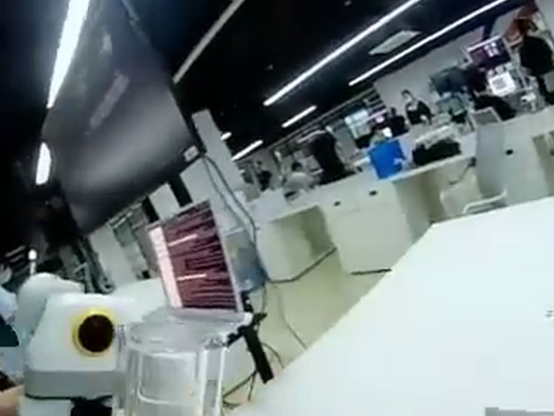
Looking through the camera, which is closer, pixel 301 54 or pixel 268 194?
pixel 268 194

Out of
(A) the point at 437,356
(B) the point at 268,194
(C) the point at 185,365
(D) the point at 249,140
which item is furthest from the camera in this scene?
(D) the point at 249,140

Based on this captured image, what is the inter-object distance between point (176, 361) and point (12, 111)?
3.36 metres

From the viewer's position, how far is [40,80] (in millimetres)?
2378

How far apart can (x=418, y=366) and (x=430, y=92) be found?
5.44 m

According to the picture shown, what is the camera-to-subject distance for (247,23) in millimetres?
3534

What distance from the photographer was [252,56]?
429.6cm

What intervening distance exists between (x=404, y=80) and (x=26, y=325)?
6.01 metres

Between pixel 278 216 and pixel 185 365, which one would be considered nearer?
pixel 185 365

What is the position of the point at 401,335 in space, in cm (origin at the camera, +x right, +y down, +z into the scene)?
(24.7, 22.2, 63.6)

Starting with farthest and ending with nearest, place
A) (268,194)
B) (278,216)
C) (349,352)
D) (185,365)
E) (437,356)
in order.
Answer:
(268,194), (278,216), (349,352), (437,356), (185,365)

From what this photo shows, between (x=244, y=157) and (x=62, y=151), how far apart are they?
184.54 inches

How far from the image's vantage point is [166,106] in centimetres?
53.5

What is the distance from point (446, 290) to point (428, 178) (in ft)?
7.52

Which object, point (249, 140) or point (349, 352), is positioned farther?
point (249, 140)

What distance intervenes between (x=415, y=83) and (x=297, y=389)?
18.347 ft

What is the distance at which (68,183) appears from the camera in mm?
890

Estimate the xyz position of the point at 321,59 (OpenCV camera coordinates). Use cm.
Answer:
(76.2, -212.6, 498.4)

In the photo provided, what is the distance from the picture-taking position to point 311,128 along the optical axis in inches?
225.74

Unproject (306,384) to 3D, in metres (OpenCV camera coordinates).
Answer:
(0.068, 0.310, 0.610)

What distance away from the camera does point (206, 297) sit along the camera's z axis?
0.76 m

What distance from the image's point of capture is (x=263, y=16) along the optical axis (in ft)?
11.56

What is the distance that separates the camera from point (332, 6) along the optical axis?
3.80 m
